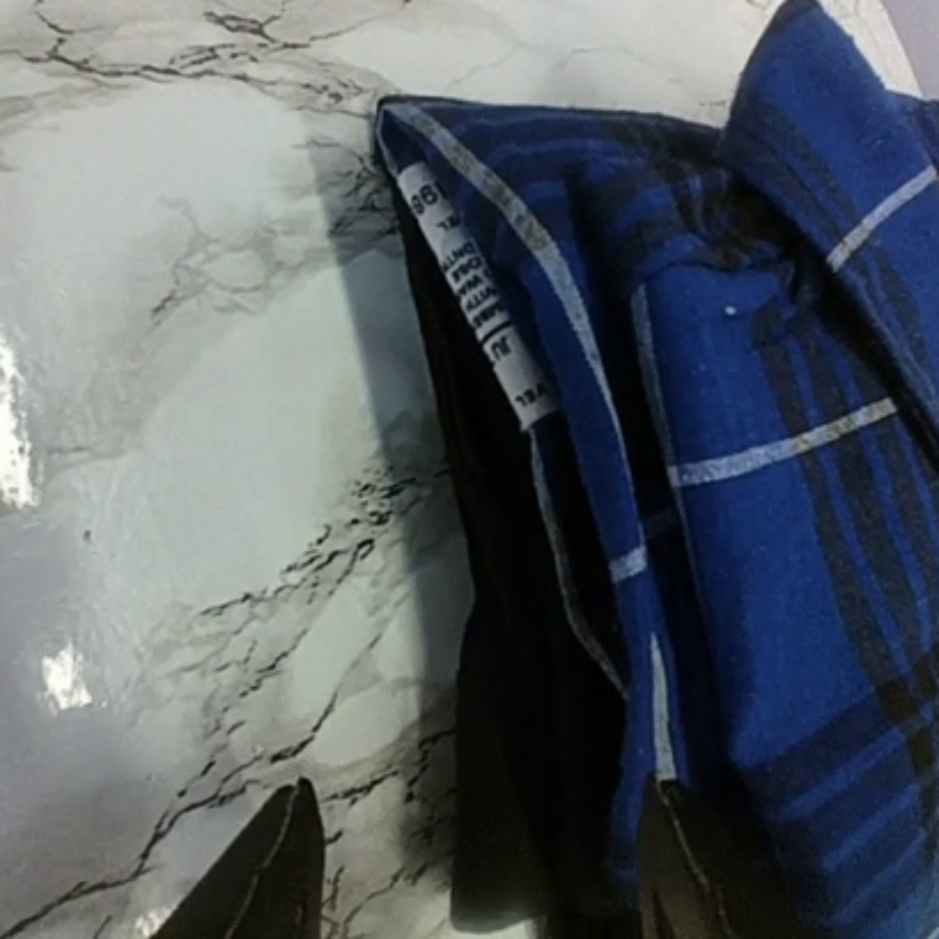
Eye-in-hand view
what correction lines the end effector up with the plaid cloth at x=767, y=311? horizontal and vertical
0.047 m to the right / 0.053 m up
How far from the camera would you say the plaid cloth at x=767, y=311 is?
0.120 m
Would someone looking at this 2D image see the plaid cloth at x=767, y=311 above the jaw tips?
yes
